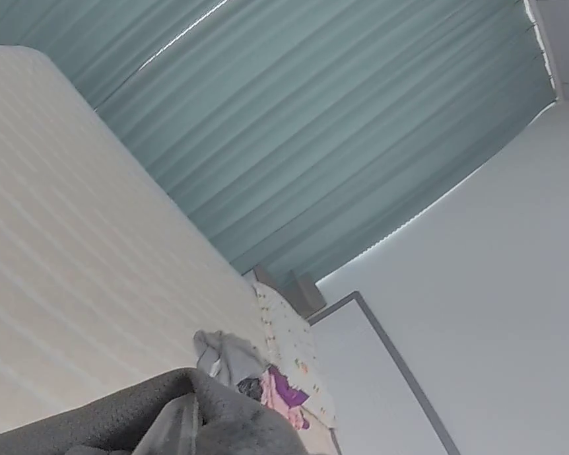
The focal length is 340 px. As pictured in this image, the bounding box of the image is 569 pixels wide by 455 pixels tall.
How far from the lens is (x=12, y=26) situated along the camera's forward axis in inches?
49.01

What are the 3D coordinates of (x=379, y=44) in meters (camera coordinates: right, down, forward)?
(0.550, -0.985, 1.751)

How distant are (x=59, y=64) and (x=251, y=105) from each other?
1.031 m

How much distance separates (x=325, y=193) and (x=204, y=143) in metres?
0.764

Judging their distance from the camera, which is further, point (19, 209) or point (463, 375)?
point (463, 375)

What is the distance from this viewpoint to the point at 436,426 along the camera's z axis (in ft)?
4.012

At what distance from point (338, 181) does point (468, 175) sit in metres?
0.955

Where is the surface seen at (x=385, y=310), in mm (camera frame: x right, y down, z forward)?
(556, 441, 1839)

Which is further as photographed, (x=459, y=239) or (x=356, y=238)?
(x=356, y=238)

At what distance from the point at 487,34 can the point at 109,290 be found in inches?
95.86

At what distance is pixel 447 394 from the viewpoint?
130.8 cm

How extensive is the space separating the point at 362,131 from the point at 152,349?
166.8 cm

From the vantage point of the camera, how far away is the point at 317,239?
219.5cm

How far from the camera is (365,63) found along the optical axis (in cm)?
177.7

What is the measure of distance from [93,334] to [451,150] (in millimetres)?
2250

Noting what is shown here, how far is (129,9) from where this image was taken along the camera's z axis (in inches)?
54.41

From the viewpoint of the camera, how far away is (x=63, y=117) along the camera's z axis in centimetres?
95.1

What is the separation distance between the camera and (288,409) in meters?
0.960

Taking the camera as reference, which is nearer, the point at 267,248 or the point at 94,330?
the point at 94,330

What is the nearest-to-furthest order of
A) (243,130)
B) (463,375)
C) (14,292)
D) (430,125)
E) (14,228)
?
(14,292), (14,228), (463,375), (243,130), (430,125)

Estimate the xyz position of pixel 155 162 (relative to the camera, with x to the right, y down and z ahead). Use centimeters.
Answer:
(-69.0, -35.9, 174.3)

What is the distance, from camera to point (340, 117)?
1.876 meters

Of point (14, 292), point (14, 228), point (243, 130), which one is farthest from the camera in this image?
point (243, 130)
